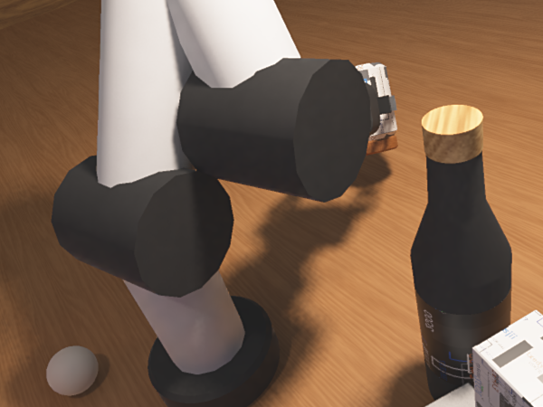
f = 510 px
The range from the camera to the ball seen at column 71, row 370 is 45.7 cm.
The range from the camera to the bottle seen at column 458, row 251 is 27.6 cm.
The range from the camera to point column 60, row 378 is 45.6 cm.
The range from the camera to point column 538, row 375 is 19.7 cm.
The range from the camera to point column 85, row 378 is 46.3 cm.
The range from the camera to point column 408, row 373 is 40.3 cm.
When point column 404, row 289 and point column 198, row 202 are compared by camera distance, the farther is point column 404, row 289.
As far as I can tell, point column 259, row 372 is 41.2 cm from the camera.
